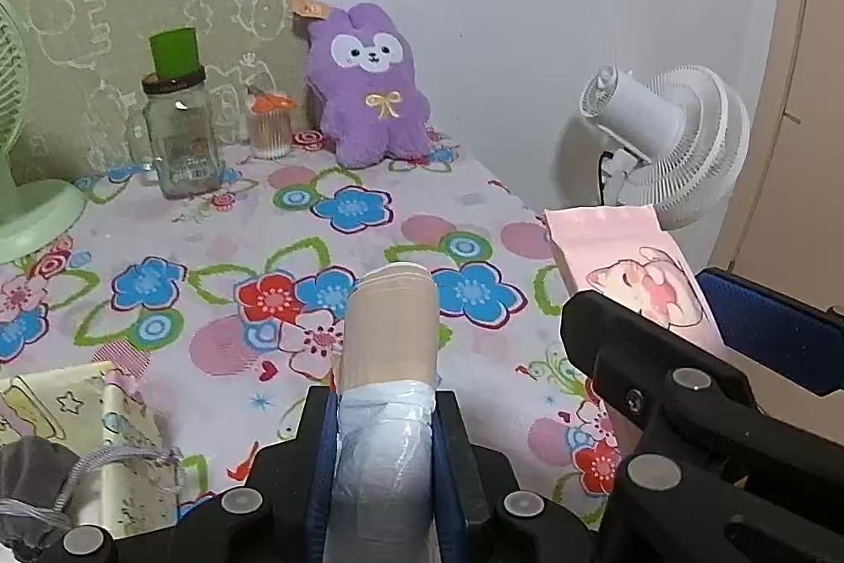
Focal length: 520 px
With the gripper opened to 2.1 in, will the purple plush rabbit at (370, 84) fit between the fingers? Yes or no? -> no
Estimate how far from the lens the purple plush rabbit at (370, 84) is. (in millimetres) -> 588 mm
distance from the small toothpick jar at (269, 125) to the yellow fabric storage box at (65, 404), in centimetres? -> 45.9 cm
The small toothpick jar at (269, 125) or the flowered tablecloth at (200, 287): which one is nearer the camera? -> the flowered tablecloth
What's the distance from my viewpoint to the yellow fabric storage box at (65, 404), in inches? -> 9.1 in
